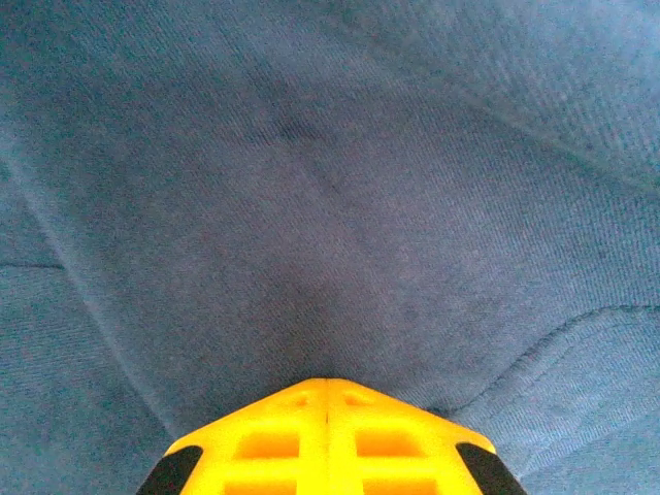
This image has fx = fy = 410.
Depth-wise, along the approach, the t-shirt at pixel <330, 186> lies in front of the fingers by 15 millimetres.
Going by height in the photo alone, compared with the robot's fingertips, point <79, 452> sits lower.
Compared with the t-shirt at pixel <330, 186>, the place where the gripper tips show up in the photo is lower.
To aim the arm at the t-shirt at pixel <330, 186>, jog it 1 millimetre to the right and 47 millimetres up.
